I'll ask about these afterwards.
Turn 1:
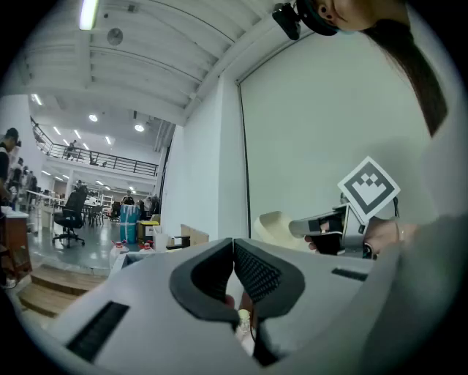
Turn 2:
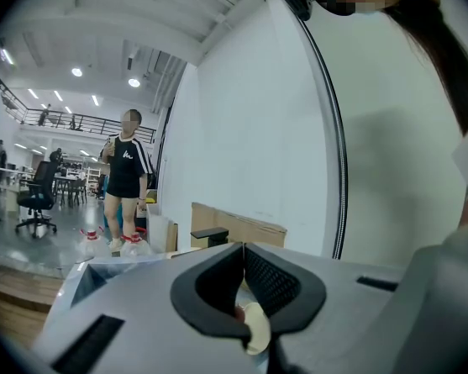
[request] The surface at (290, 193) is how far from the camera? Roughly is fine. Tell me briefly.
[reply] Maybe 29 cm.
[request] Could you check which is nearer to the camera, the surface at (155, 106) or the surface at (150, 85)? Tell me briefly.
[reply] The surface at (150, 85) is nearer the lens.
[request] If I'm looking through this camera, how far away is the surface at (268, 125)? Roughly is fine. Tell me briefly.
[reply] Around 36 cm.
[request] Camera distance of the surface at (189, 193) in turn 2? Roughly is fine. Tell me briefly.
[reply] Around 85 cm.
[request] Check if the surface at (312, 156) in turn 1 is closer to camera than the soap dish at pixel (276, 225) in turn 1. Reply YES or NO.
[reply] NO
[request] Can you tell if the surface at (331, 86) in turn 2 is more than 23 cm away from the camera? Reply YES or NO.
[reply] YES
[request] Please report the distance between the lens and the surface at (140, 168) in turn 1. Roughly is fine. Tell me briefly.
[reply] Maybe 502 cm.
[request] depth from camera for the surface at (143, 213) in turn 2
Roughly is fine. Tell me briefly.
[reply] Roughly 188 cm from the viewpoint.
